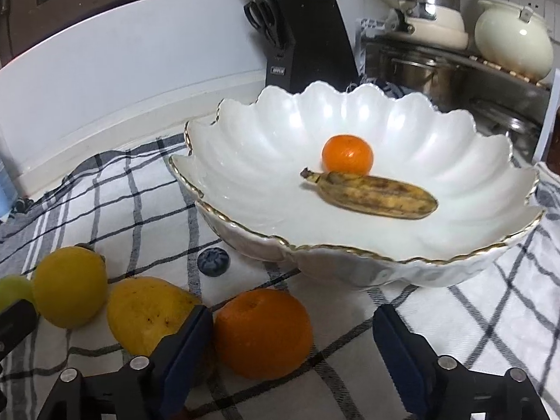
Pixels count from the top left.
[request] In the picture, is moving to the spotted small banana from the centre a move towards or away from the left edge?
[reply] Away from.
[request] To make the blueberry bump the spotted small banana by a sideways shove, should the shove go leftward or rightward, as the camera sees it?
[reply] Rightward.
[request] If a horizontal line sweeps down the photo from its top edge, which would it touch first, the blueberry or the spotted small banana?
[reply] The spotted small banana.
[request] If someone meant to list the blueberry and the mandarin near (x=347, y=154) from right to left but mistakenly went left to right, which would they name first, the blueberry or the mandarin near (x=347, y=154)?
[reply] The blueberry.
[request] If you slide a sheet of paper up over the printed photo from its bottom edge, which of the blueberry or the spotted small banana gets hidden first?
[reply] The blueberry.
